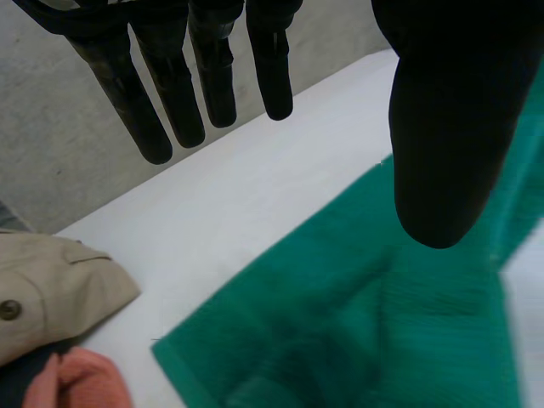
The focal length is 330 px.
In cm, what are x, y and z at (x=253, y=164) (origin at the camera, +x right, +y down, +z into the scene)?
(-3.2, -7.1, 55.8)

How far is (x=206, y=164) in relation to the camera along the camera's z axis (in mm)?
658

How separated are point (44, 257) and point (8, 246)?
43mm

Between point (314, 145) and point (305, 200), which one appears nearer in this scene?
point (305, 200)

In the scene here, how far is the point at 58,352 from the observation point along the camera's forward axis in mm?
306

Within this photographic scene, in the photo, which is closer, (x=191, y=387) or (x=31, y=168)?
(x=191, y=387)

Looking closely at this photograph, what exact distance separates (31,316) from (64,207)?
457 mm

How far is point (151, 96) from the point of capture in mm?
693

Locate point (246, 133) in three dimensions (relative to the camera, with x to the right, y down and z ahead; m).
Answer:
(-0.057, -0.161, 0.738)

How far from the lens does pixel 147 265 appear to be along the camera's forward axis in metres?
0.410

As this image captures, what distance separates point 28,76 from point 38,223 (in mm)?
272

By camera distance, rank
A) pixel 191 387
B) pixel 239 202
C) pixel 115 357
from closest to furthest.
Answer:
pixel 191 387 < pixel 115 357 < pixel 239 202

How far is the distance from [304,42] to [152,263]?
0.699m

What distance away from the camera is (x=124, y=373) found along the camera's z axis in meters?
0.280

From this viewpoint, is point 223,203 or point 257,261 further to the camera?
point 223,203

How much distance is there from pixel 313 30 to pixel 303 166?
0.549 meters

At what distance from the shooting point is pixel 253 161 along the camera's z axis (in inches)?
22.45

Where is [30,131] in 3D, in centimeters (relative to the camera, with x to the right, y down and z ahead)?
(-44.3, -13.8, 60.4)

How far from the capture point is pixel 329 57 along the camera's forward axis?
900 mm

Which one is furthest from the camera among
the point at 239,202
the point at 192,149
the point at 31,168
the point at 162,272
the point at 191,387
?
the point at 192,149

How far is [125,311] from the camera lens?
346mm

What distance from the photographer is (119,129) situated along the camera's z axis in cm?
67.9

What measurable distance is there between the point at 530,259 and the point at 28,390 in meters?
0.411
